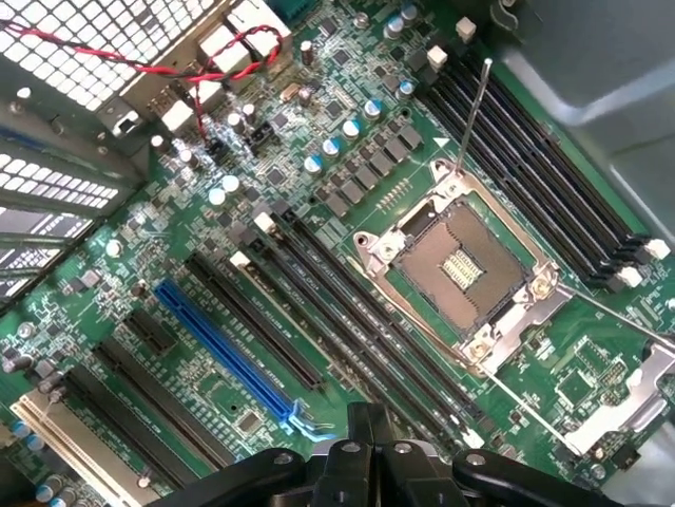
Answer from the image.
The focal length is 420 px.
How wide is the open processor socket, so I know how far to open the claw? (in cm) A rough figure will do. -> roughly 8 centimetres
